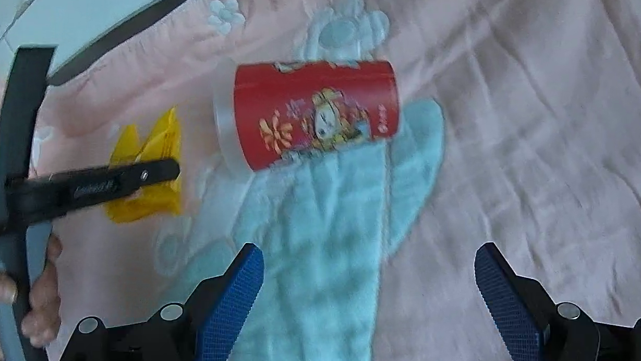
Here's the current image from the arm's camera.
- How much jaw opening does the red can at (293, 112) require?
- 6.3 centimetres.
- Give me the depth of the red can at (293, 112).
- 18.9 centimetres.
